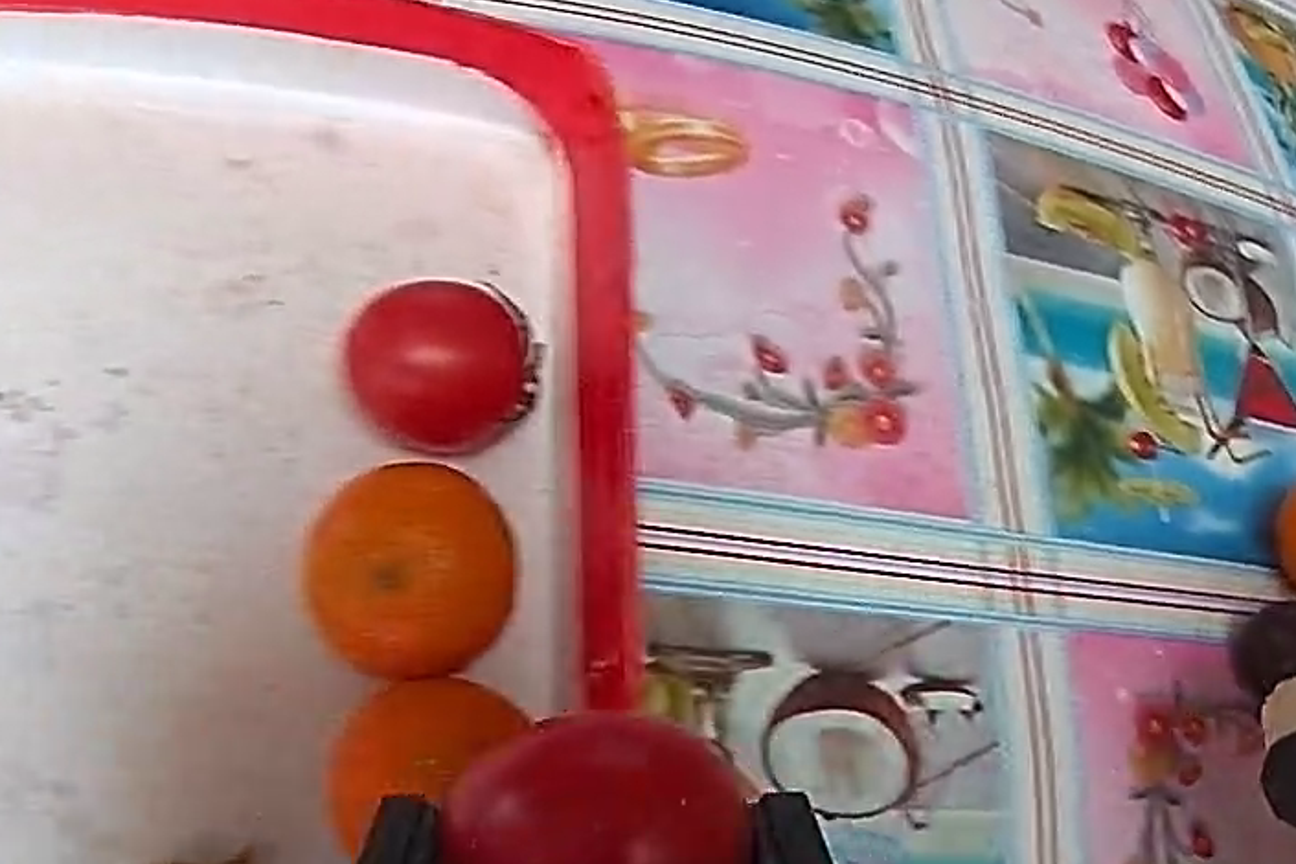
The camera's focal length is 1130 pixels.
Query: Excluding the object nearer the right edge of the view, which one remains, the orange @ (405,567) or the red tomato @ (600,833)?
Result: the orange
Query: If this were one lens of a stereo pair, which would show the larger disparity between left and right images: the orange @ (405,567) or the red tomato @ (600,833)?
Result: the red tomato
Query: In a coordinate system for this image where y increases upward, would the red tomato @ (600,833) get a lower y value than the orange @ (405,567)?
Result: yes
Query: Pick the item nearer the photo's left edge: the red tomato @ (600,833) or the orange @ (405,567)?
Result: the orange
